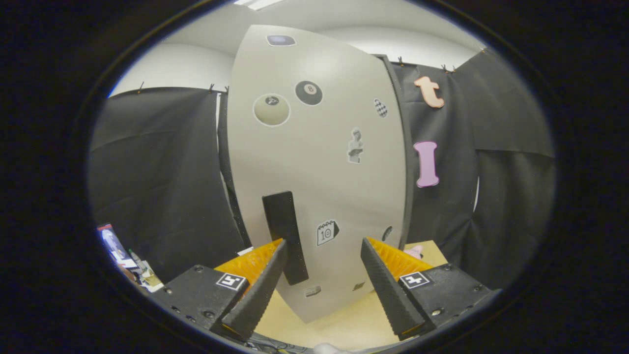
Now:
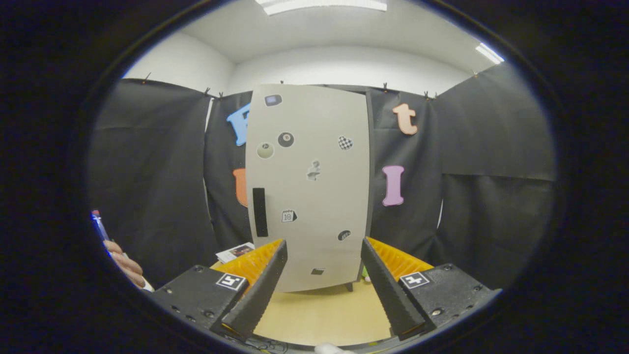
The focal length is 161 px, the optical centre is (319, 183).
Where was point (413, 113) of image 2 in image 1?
[435, 85]
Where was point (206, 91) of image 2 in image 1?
[211, 87]
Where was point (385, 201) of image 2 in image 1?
[419, 182]
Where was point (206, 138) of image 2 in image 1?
[219, 133]
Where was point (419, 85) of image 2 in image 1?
[434, 59]
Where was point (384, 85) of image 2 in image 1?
[399, 59]
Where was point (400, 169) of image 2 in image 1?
[432, 145]
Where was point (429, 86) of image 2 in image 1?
[445, 60]
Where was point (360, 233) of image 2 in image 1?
[399, 225]
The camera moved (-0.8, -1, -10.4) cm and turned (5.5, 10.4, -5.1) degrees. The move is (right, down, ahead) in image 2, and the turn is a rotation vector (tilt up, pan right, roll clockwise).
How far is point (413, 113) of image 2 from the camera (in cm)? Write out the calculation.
Match in image 1: (435, 85)
Lens distortion: too large to triangulate
Depth by eye ≈ 97.8 cm
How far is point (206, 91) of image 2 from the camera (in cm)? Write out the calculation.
Match in image 1: (211, 87)
Lens distortion: too large to triangulate
Depth by eye ≈ 86.5 cm
